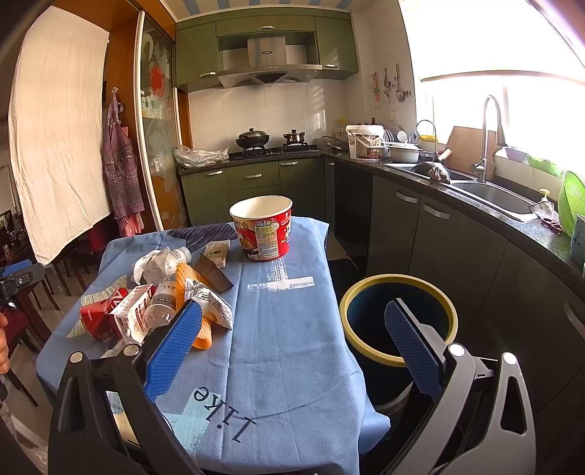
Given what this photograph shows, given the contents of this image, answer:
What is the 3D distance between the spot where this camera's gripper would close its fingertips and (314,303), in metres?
0.225

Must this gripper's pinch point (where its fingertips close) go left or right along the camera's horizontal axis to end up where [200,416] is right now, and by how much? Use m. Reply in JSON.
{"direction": "left", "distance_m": 0.101}

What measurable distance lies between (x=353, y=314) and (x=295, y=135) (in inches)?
74.21

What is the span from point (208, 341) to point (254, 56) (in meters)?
2.242

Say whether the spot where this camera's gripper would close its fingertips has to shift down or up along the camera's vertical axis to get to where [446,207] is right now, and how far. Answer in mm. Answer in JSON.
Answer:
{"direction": "up", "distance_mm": 143}

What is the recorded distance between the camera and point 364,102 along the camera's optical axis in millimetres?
1743

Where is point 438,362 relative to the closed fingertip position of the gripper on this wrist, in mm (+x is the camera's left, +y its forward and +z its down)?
(-53, -69, 8)

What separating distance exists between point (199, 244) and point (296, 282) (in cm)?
30.3

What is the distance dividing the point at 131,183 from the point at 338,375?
4.901ft

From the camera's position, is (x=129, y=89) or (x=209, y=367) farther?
(x=129, y=89)

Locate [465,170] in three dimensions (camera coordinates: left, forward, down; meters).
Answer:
(-0.902, 0.860, -0.361)

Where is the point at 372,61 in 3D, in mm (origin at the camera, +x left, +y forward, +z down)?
(-749, 1469, -1635)

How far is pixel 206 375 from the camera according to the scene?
0.755ft

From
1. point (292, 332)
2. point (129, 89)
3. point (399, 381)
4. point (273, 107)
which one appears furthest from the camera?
point (273, 107)

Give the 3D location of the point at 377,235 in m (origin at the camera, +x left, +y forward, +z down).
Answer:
(-0.456, 1.131, -0.029)

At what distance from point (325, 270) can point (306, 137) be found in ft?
7.059

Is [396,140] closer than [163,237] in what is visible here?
No

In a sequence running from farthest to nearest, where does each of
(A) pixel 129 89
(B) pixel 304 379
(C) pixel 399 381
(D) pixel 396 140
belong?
(D) pixel 396 140, (A) pixel 129 89, (C) pixel 399 381, (B) pixel 304 379

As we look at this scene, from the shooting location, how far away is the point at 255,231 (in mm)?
421

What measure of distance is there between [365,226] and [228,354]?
1.154m

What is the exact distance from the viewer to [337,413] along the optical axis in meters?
0.181

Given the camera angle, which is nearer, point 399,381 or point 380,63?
point 399,381

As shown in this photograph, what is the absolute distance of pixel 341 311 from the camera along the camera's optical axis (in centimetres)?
37.5

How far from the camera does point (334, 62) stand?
62.71 inches

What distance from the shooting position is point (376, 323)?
18.26 inches

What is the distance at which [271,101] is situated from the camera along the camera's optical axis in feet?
6.613

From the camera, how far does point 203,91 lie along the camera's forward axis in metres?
1.858
